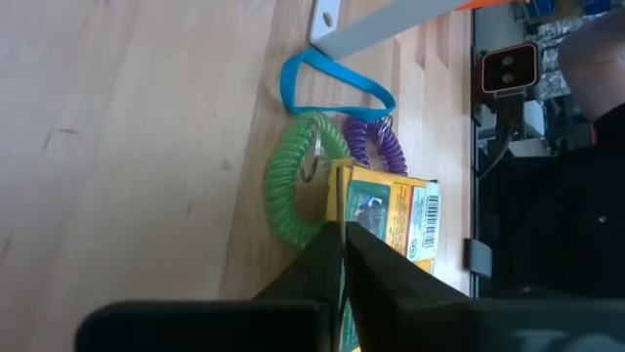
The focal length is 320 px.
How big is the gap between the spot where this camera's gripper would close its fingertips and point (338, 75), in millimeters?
73

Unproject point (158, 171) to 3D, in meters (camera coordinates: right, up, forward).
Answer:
(-0.042, 0.002, 0.084)

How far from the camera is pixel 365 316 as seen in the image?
0.08 meters

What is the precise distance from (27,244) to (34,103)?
3.0cm

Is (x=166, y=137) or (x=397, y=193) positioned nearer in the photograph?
(x=166, y=137)

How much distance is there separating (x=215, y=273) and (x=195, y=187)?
0.03 m

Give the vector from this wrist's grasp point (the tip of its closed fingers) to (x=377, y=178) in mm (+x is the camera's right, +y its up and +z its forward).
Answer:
(13, 19, 8)

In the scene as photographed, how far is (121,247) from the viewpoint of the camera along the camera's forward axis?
77mm

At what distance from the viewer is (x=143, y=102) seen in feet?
0.27

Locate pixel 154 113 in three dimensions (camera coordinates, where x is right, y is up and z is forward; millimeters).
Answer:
(-43, 18, 85)

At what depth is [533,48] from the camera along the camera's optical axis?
11.59 inches

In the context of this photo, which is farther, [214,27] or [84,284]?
[214,27]

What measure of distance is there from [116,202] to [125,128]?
0.02 metres

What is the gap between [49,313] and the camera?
67 millimetres

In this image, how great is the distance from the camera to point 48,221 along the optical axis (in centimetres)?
6.8

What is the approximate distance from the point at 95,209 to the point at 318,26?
0.11 meters

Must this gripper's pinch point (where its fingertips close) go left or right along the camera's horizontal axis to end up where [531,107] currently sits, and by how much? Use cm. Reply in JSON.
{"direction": "right", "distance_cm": 19.5}

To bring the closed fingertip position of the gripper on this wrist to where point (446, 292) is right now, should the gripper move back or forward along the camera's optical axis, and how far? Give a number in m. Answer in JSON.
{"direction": "back", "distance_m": 0.049}

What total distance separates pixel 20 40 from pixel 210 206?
57 mm

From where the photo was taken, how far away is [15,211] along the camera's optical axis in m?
0.06

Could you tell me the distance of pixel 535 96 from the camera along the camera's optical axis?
0.29m

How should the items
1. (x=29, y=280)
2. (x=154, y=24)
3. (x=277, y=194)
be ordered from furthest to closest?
1. (x=277, y=194)
2. (x=154, y=24)
3. (x=29, y=280)

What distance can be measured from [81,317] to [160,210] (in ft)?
0.10

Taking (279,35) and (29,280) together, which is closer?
(29,280)

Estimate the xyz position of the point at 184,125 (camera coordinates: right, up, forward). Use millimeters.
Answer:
(-37, 15, 90)

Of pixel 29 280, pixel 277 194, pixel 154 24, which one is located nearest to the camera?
pixel 29 280

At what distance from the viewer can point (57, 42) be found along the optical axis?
71 mm
